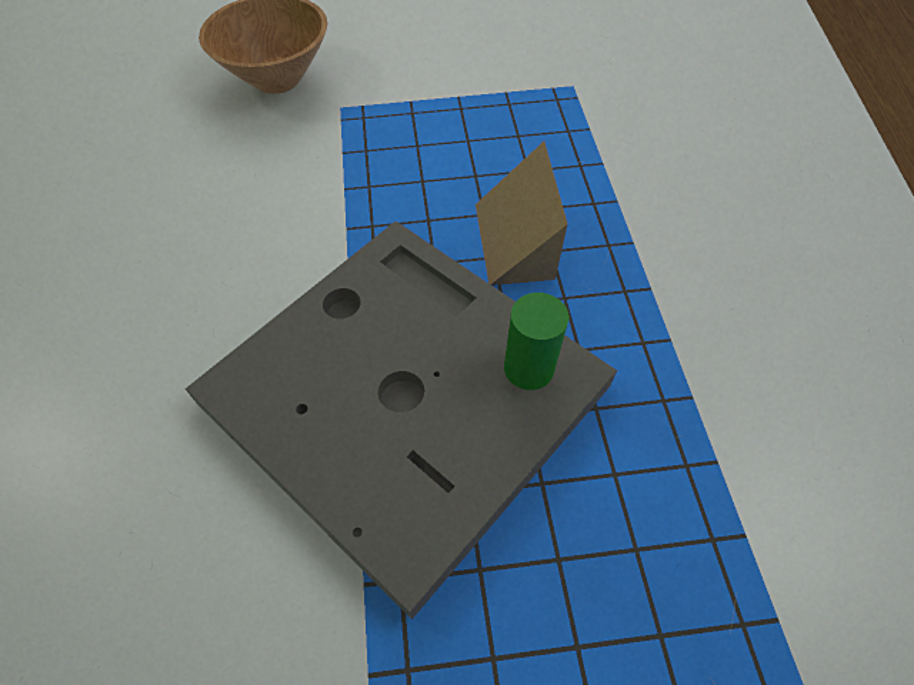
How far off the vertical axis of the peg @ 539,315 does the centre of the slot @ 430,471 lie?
3.5 inches
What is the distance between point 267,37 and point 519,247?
13.3 inches
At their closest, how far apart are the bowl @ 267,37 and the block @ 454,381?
7.1 inches
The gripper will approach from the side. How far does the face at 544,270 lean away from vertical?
0°
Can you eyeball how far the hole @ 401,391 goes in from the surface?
0.5 inches
